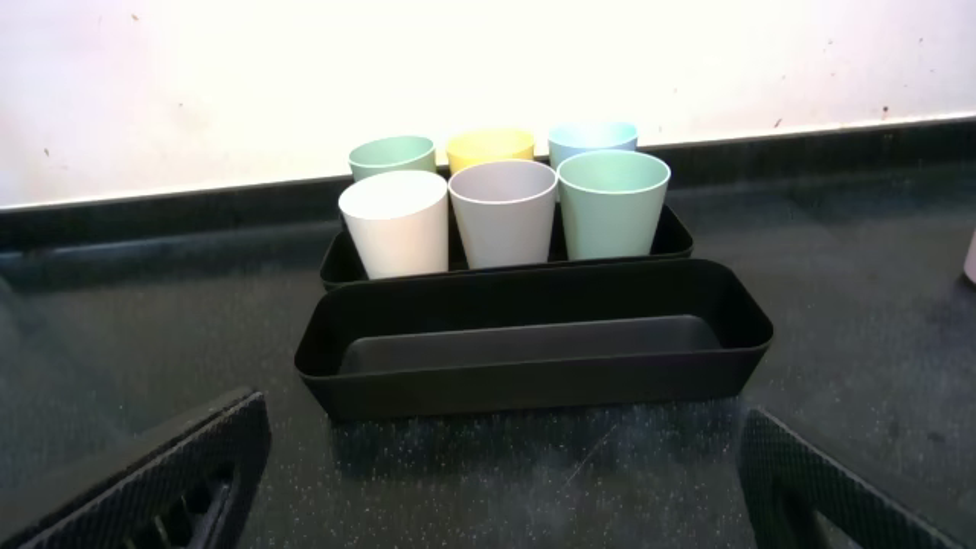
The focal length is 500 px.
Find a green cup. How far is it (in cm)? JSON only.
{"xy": [612, 180], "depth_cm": 38.5}
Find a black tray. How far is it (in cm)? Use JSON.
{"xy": [651, 328], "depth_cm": 33.8}
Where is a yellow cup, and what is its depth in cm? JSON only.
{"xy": [504, 139], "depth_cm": 44.4}
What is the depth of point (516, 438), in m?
0.273
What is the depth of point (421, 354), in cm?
33.6
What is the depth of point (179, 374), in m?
0.344
